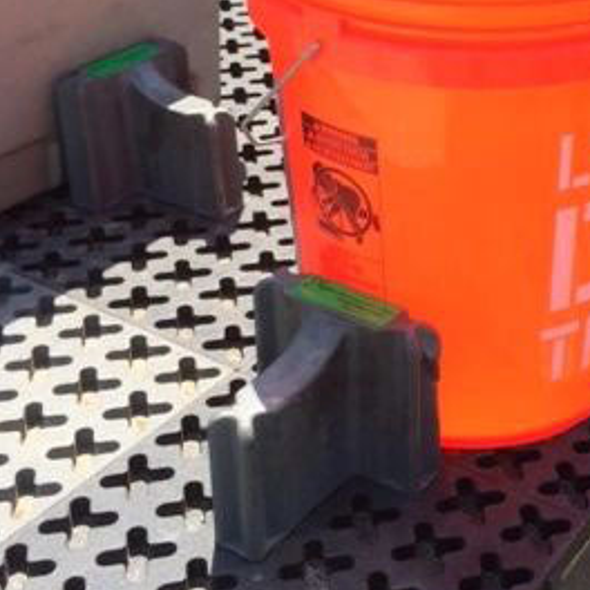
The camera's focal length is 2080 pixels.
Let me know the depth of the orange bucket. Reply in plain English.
Around 1.26 metres.
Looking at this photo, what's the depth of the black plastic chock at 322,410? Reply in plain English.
The depth is 1.36 metres.
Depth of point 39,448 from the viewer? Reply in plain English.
It's 1.44 metres away.
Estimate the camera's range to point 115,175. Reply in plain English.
About 1.70 metres.
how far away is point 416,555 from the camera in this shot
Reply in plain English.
Point 416,555 sits about 1.36 metres away.
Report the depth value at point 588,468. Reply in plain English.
1.44 metres.
